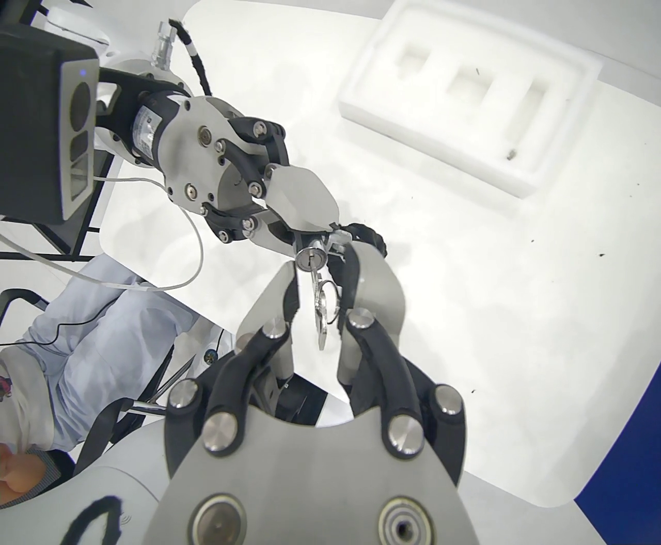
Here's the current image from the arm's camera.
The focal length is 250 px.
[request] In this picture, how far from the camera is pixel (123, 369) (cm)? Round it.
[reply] 61
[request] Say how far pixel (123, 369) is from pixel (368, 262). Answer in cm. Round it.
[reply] 77
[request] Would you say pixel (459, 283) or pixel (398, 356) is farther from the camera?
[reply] pixel (459, 283)
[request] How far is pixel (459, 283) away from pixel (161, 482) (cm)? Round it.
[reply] 48
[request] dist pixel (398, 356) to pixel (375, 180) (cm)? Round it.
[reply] 36
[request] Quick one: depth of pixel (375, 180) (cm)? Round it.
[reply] 39
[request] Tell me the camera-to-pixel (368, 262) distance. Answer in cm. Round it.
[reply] 11
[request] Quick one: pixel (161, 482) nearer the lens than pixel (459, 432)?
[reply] No
